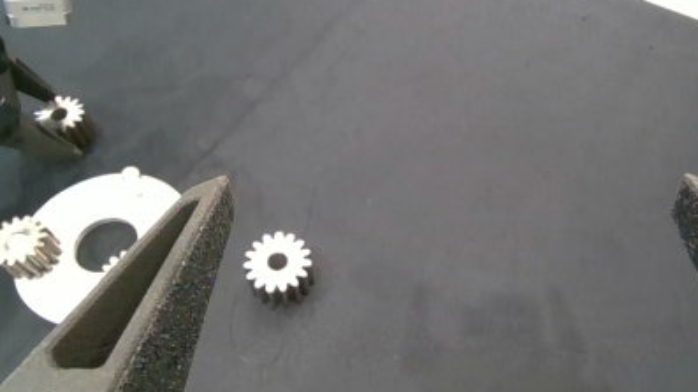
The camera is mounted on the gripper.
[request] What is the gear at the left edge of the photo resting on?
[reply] It is sitting on the flat white round plate.
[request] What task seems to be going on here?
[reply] Small gears seem to be being picked up and assembled onto a base plate using grippers.
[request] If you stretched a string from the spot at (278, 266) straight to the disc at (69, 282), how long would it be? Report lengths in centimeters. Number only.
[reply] 16.1
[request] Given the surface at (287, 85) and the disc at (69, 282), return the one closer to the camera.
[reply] disc at (69, 282)
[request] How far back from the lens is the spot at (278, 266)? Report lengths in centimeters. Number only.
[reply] 45.6
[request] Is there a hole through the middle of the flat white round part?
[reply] Yes, there is.
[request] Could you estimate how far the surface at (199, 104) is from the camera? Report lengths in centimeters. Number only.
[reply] 57.0
